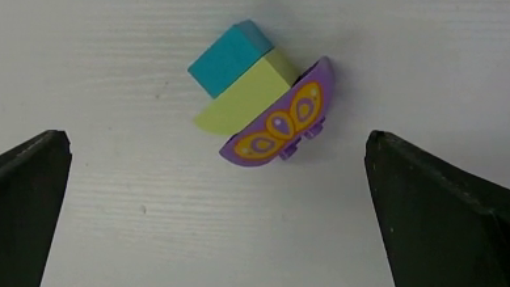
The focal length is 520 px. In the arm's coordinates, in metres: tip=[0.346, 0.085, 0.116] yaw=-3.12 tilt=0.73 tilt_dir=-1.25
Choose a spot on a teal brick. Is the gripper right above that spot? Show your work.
Teal brick: at (232, 57)
Going straight down, the gripper lands at: (267, 86)
Gap right in the picture ≈ -0.017 m
Gap up in the picture ≈ 0.012 m
Picture right, in the arm's axes = (cos(yaw), sin(yaw)) = (cos(-3.12), sin(-3.12)) = (-1.000, -0.022)
Picture up, in the arm's axes = (-sin(yaw), cos(yaw)) = (0.022, -1.000)
Move = gap right · picture right + gap up · picture up = -0.017 · (-1.000, -0.022) + 0.012 · (0.022, -1.000) = (0.017, -0.012) m
Goal = tip + move = (0.346, 0.085) + (0.017, -0.012) = (0.363, 0.073) m
Length of the move = √(0.017² + (-0.012)²) = 0.021 m
Lined up (within 0.02 m)? 0.021 ≥ 0.02, so no
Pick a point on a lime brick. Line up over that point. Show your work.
Lime brick: at (245, 96)
Going straight down, the gripper lands at: (267, 86)
Gap right in the picture ≈ -0.010 m
Gap up in the picture ≈ -0.006 m
Picture right, in the arm's axes = (cos(yaw), sin(yaw)) = (cos(-3.12), sin(-3.12)) = (-1.000, -0.022)
Picture up, in the arm's axes = (-sin(yaw), cos(yaw)) = (0.022, -1.000)
Move = gap right · picture right + gap up · picture up = -0.010 · (-1.000, -0.022) + (-0.006) · (0.022, -1.000) = (0.010, 0.006) m
Goal = tip + move = (0.346, 0.085) + (0.010, 0.006) = (0.356, 0.091) m
Length of the move = √(0.010² + 0.006²) = 0.012 m
Lined up before the move (within 0.02 m)? 0.012 < 0.02, so yes
